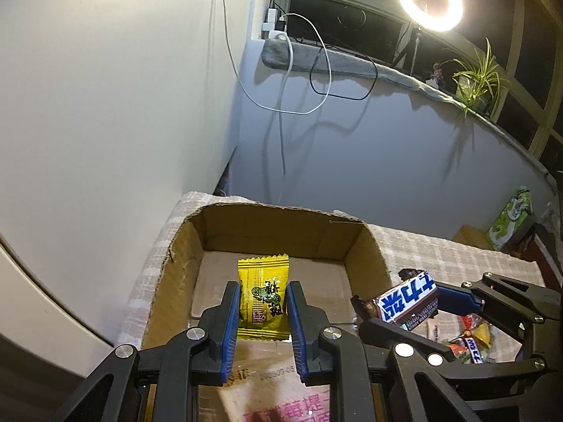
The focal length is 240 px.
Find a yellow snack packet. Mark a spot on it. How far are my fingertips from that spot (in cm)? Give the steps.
Where the fingertips would meet: at (263, 289), depth ≈ 13.1 cm
Yellow snack packet: at (263, 277), depth ≈ 12.2 cm
Forward = object depth - fingertip depth = 12.2 - 13.1 = -0.9 cm
Right of the fingertips ≈ 0.0 cm
Down from the fingertips ≈ -0.9 cm
Total distance = √(forward² + right² + down²) = √((-0.9)² + 0.0² + (-0.9)²) = 1.3 cm
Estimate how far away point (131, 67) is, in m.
0.139
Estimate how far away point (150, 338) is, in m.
0.125
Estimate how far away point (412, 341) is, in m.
0.085
